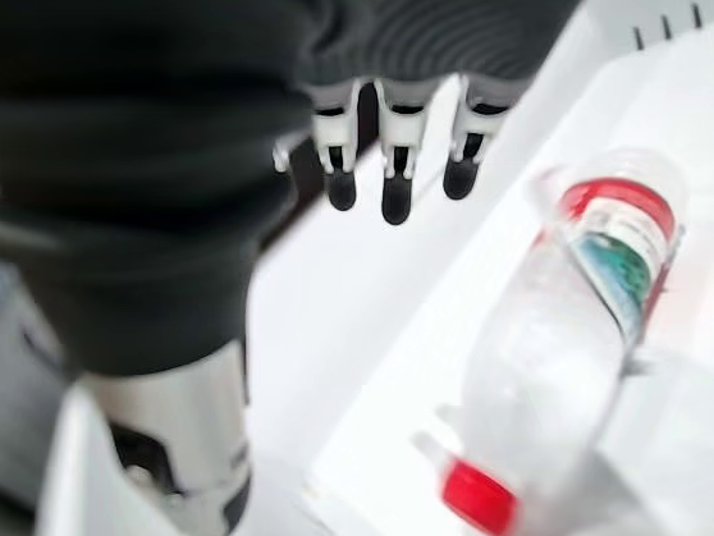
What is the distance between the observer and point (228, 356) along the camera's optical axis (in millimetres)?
72

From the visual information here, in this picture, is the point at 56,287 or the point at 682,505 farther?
the point at 682,505

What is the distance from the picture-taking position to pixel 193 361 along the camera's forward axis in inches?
2.68

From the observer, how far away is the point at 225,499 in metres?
0.088

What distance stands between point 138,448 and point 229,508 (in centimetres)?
3.0

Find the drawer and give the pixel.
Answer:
[567, 348]

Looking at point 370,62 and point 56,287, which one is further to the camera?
point 370,62

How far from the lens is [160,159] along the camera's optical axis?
0.049 meters

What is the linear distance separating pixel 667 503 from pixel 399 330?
8.51 inches

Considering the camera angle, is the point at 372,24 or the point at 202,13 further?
the point at 372,24

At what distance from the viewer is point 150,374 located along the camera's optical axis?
0.066 m

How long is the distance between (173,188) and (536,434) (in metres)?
0.181

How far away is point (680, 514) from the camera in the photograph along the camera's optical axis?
16.5 centimetres

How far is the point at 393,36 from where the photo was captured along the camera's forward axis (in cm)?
6.9

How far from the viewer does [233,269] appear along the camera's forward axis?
0.202ft

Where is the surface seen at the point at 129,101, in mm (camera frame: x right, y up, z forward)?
(-25, 18, 45)

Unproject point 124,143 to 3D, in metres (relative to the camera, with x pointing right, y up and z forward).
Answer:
(-0.026, 0.014, 0.046)
